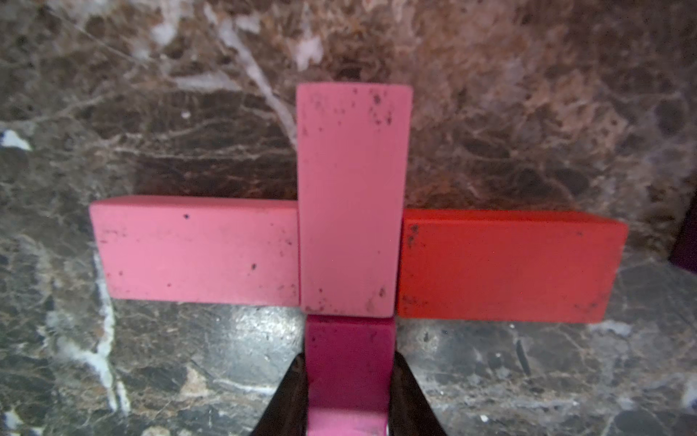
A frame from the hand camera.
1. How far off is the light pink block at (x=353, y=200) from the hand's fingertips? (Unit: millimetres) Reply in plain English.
Looks like 64 millimetres.
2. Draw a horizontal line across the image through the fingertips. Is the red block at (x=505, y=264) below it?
No.
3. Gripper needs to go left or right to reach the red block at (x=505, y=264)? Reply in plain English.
That's right.
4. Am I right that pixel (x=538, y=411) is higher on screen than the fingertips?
No.
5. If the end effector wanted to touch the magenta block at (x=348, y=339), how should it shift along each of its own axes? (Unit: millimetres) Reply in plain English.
To get to the magenta block at (x=348, y=339): 1 millimetre right, 22 millimetres up and 8 millimetres back.
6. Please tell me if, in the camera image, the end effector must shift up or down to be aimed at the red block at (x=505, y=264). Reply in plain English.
Go up.
